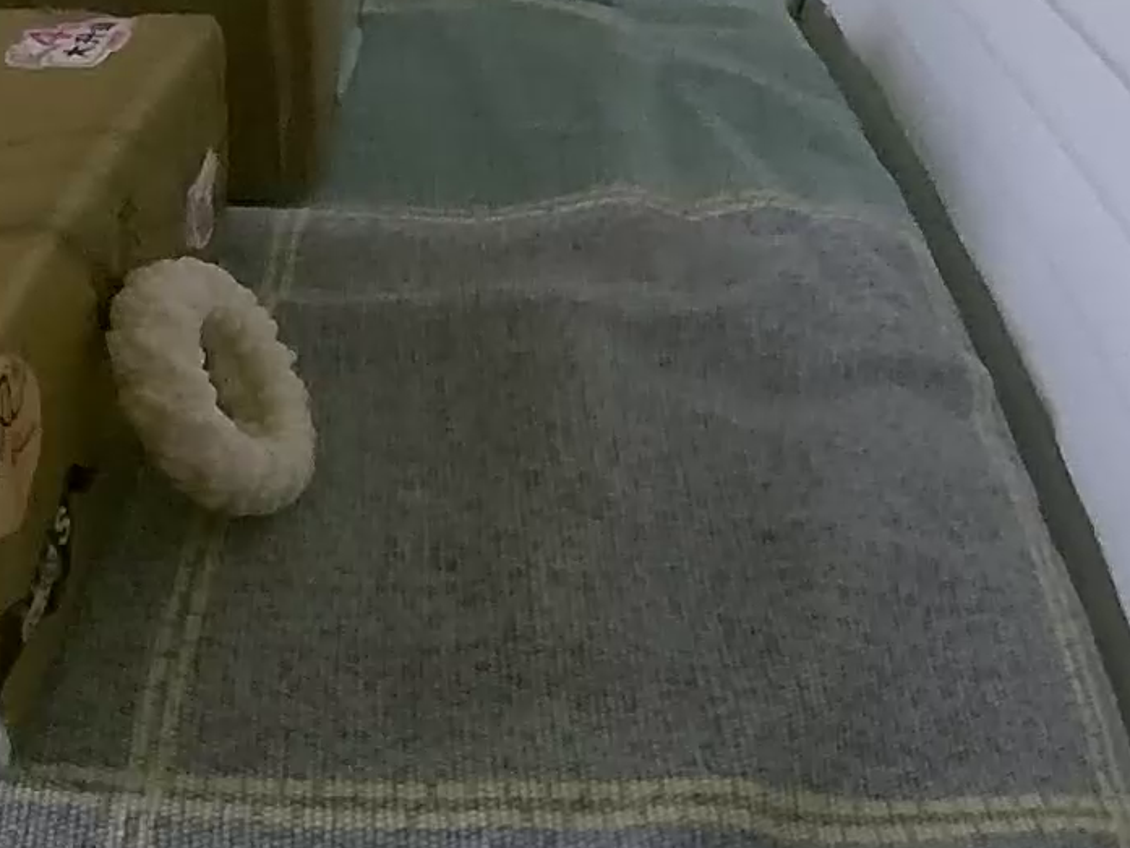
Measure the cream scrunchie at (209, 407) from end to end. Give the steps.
Real size ≈ 4.2 cm
Edge pixels: (165, 260), (255, 515)
Size in pixels = √((255 - 165)² + (515 - 260)²) = 270 px
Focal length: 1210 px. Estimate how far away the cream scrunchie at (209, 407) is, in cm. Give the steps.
Distance = focal length × real size / size in pixels = 1210 × 4.2 / 270 = 18.8 cm
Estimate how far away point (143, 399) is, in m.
0.171
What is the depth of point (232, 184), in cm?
25.4
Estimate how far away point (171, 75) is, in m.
0.189
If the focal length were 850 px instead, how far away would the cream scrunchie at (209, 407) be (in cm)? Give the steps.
Distance = focal length × real size / size in pixels = 850 × 4.2 / 270 = 13.2 cm
